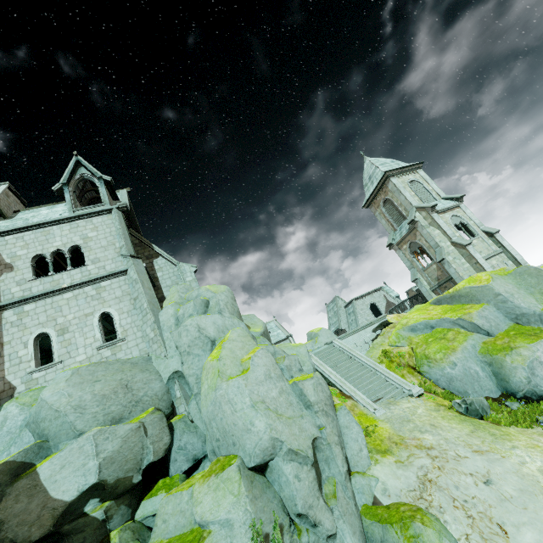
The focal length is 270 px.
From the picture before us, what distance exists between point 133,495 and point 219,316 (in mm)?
7725

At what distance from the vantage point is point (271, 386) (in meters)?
10.2

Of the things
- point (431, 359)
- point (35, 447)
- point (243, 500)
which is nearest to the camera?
point (243, 500)

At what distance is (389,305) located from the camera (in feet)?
151

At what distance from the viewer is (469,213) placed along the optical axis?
91.0 feet

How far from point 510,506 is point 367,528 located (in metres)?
4.46

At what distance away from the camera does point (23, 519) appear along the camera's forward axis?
8.30m

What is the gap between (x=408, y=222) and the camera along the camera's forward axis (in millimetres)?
27656

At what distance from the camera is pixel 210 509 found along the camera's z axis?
763cm

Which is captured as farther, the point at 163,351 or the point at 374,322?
the point at 374,322

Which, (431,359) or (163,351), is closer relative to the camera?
(163,351)

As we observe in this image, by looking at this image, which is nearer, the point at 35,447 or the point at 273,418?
the point at 273,418

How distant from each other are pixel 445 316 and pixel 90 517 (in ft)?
68.3

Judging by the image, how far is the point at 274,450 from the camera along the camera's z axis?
859cm

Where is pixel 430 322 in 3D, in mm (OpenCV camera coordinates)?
(11142, 3595, 19016)

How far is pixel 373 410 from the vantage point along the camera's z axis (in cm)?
1414

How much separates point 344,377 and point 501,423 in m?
7.63

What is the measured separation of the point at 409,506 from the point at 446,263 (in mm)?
22154

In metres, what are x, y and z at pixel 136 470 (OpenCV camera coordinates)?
(-4.97, 7.31, 9.97)

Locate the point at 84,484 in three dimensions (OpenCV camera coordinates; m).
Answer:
(-6.02, 6.86, 8.73)

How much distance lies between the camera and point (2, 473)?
8.86 metres

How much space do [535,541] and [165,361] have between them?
48.1 feet

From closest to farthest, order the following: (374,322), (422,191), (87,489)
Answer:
(87,489) → (374,322) → (422,191)
